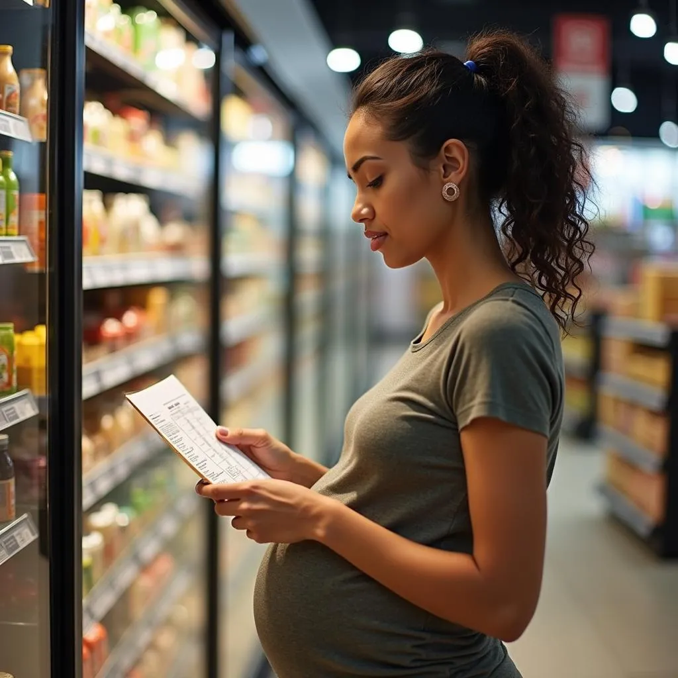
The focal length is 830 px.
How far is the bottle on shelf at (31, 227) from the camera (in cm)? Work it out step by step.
Edge pixels: (33, 193), (33, 271)
Real size ~ 15.2 cm
Apparent size = 271 - 193 = 78 px
Distance from the camera = focal length * real size / apparent size = 830 * 15.2 / 78 = 161.7 cm
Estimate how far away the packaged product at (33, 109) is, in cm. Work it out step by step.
Edge pixels: (34, 68), (35, 140)
Real size ~ 13.9 cm
Apparent size = sqrt((35 - 34)**2 + (140 - 68)**2) = 72 px
Distance from the camera = focal length * real size / apparent size = 830 * 13.9 / 72 = 160.2 cm
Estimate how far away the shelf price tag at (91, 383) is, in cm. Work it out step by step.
Edge pixels: (91, 372), (90, 397)
Real size ~ 6.3 cm
Apparent size = sqrt((91 - 90)**2 + (397 - 372)**2) = 25 px
Distance from the camera = focal length * real size / apparent size = 830 * 6.3 / 25 = 209.2 cm
